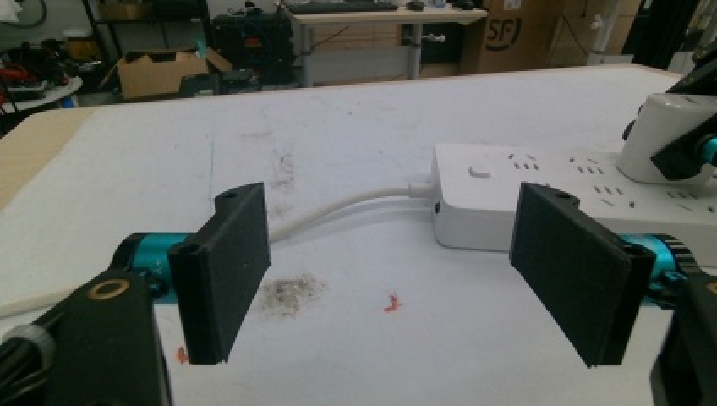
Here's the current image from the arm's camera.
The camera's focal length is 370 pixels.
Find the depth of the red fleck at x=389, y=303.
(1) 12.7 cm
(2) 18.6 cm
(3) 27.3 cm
2
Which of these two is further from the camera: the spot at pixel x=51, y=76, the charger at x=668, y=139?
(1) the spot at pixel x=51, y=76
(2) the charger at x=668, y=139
1
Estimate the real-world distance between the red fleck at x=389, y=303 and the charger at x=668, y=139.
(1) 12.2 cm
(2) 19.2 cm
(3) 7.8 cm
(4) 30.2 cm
2
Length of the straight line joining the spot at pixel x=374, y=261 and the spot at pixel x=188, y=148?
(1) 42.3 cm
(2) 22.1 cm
2
